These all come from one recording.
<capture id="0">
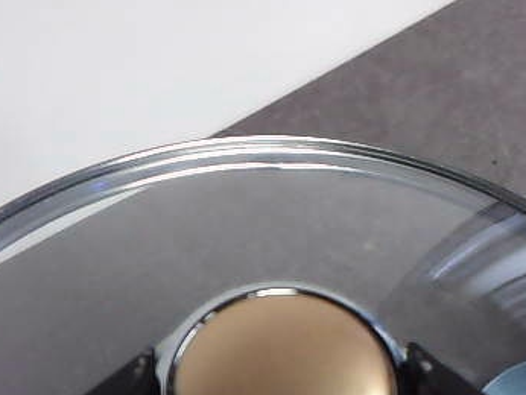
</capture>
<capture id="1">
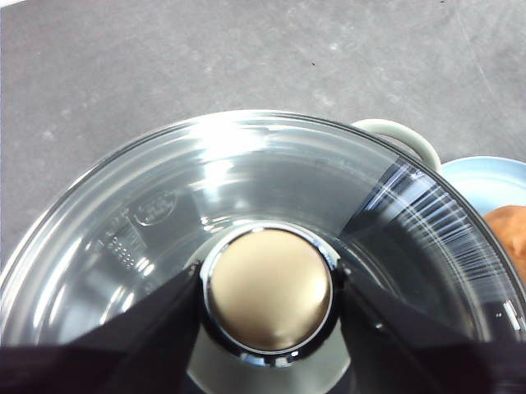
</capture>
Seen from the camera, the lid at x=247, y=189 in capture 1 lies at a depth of 0.218 metres.
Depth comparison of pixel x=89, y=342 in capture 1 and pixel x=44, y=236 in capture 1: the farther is pixel x=44, y=236 in capture 1.
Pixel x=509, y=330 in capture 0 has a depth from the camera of 0.189 metres.
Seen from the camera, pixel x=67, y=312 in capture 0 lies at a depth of 0.197 metres.
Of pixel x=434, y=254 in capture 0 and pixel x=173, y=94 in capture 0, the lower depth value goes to pixel x=434, y=254 in capture 0.
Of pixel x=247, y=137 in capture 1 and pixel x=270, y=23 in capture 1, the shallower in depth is pixel x=247, y=137 in capture 1.
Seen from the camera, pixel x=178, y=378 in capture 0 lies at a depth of 0.109 metres.
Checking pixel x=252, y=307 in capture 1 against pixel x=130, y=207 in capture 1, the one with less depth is pixel x=252, y=307 in capture 1.
